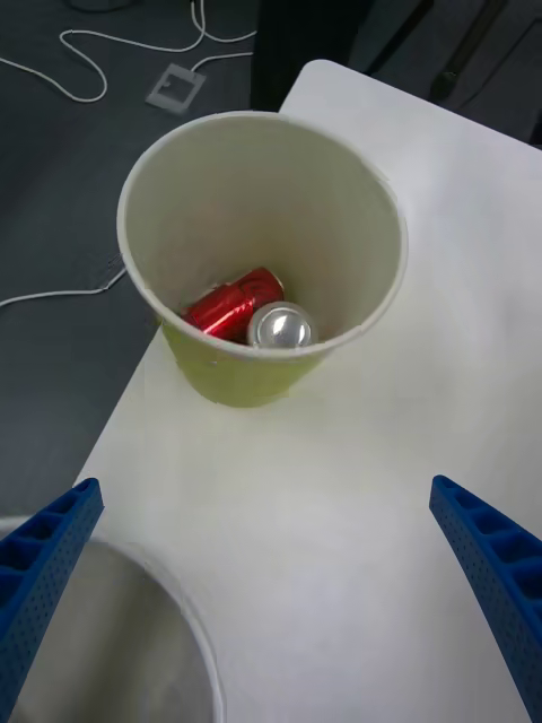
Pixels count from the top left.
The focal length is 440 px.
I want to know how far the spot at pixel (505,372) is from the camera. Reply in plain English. Depth: 58 centimeters.
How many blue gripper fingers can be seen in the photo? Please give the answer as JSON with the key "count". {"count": 2}
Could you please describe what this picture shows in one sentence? A bin with a green outside and a pale inside stands on a white table holding a shiny red can and a silver-ended one, with part of another bin at the lower left and blue gripper fingers at the edges.
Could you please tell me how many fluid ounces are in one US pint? There are 16 US fluid ounces in one US pint.
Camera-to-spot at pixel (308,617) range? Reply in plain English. It's roughly 44 centimeters from the lens.
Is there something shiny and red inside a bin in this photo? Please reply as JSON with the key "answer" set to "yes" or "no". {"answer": "yes"}
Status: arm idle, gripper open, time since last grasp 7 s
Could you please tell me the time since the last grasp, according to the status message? 7 seconds
